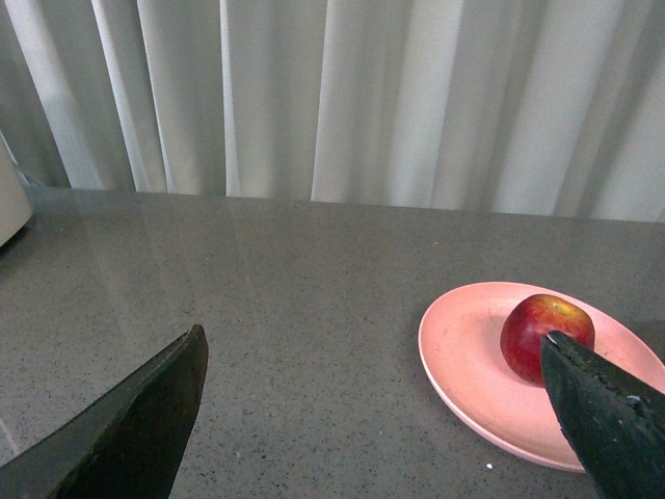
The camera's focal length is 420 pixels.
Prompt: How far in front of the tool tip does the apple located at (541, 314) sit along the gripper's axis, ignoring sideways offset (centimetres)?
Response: 21.3 centimetres

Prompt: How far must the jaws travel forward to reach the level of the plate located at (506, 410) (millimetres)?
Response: 170 millimetres

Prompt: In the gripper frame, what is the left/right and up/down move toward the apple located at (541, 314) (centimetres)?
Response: 17.8 centimetres to the right and 15.9 centimetres down

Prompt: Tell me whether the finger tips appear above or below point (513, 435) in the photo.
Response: above

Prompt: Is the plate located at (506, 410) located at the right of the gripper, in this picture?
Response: yes

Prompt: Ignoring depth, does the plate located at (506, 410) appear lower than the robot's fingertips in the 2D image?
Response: yes

